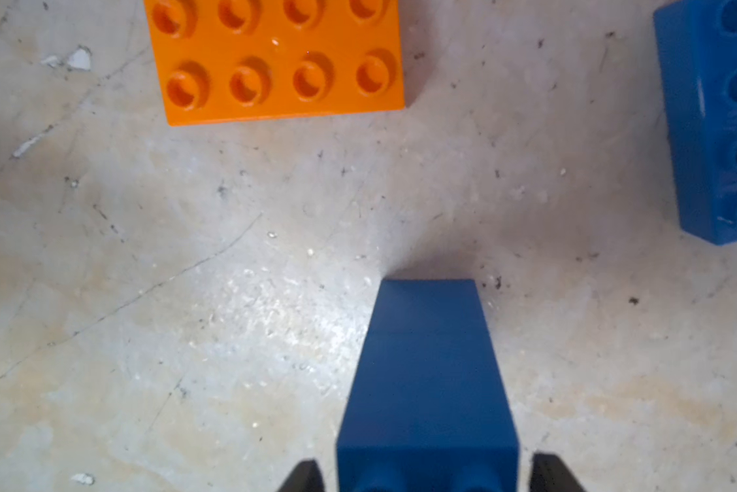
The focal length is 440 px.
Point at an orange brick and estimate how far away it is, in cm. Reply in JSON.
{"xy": [290, 45], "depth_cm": 11.5}
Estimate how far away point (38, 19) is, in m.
0.130
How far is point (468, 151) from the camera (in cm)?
14.0
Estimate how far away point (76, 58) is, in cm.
13.3
